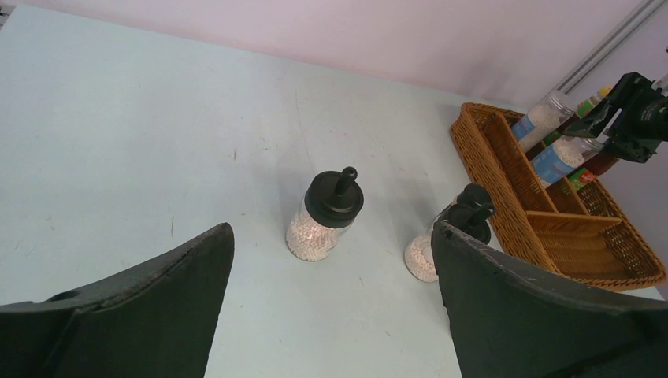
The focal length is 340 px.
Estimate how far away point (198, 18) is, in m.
0.587
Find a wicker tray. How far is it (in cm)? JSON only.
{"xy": [564, 228], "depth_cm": 62.0}
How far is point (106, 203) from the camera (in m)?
0.382
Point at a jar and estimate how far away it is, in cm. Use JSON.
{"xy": [332, 202], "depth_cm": 35.2}
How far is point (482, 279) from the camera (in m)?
0.098
